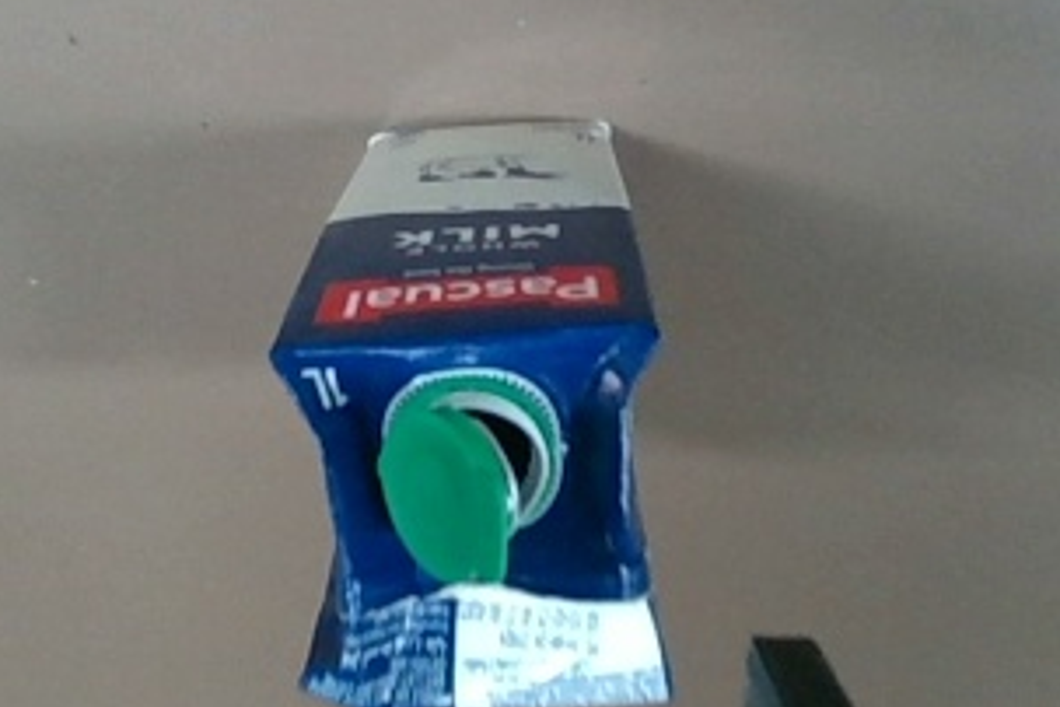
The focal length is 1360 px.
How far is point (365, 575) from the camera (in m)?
0.248
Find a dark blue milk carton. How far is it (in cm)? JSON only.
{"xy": [467, 341], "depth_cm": 24.5}
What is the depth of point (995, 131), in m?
0.421
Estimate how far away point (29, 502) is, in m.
0.471
